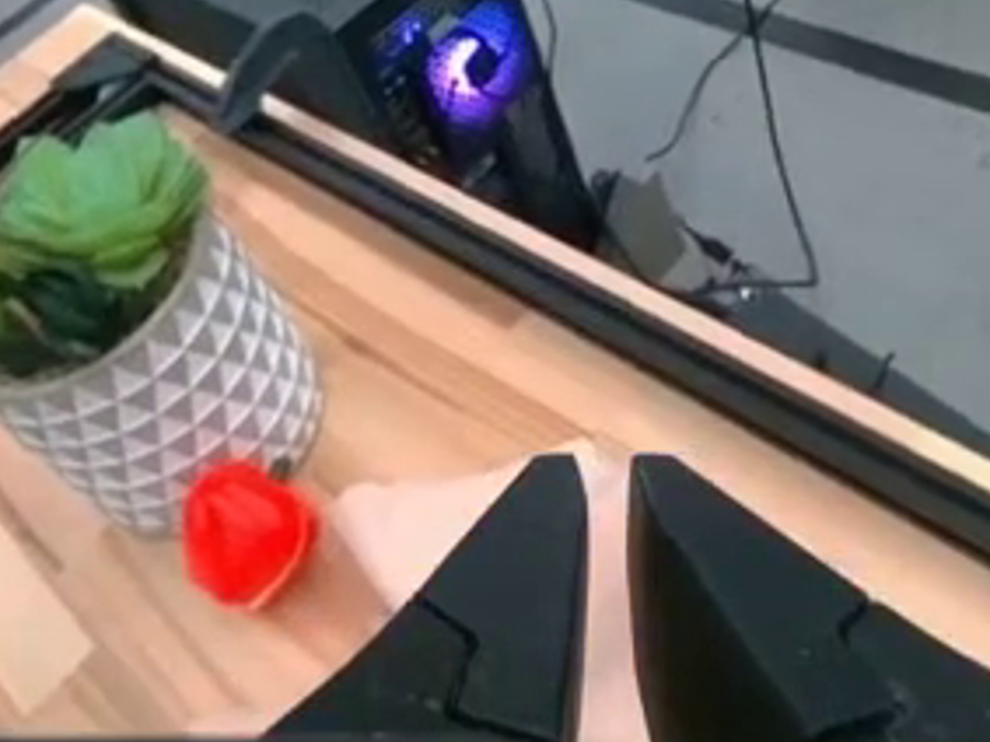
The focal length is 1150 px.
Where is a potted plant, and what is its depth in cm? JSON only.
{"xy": [92, 299], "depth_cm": 45.2}
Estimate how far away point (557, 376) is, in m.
0.549
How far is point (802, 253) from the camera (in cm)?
163.9
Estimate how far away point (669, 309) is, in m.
0.545
